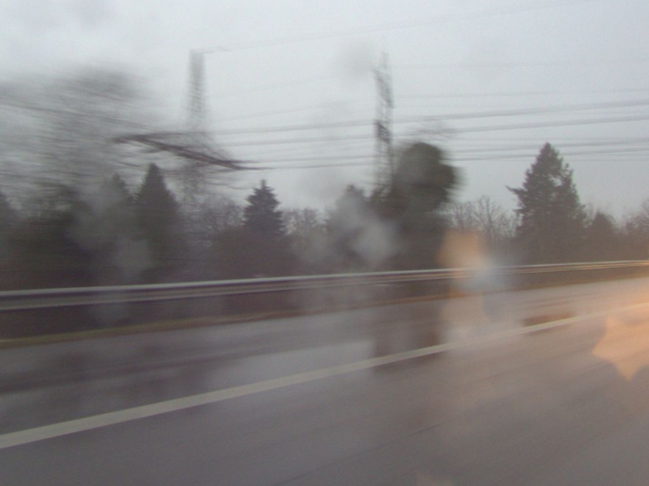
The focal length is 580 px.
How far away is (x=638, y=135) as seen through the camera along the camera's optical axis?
41.2 m

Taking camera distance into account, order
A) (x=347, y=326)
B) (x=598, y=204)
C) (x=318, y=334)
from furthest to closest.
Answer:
(x=598, y=204) > (x=347, y=326) > (x=318, y=334)

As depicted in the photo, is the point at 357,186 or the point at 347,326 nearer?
the point at 347,326

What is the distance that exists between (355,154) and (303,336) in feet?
120

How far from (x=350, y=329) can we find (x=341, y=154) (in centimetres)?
3602

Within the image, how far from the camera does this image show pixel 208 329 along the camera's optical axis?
9.83m

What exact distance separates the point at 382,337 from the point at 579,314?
5758 mm

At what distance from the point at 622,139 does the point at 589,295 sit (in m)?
27.3

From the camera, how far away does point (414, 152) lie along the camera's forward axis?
2251cm

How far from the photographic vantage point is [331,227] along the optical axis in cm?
7922

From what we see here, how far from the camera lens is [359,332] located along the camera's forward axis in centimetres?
985

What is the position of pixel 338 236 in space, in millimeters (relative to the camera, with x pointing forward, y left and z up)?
(77549, -1702, 822)

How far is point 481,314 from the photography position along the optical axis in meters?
12.7

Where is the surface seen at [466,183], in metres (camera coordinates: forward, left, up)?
(23.70, -5.40, 2.23)

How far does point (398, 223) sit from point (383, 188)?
1515mm

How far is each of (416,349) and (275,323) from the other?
12300mm

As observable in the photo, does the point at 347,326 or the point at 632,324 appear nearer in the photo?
the point at 347,326

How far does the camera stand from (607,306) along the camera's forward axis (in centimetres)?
1470

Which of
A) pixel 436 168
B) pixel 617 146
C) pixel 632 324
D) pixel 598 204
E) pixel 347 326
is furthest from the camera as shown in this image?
pixel 598 204

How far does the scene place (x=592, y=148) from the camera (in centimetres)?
4532

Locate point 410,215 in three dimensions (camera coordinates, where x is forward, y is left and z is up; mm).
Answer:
(22340, -3105, 989)

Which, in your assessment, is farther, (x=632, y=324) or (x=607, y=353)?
(x=632, y=324)

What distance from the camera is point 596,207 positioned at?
237ft
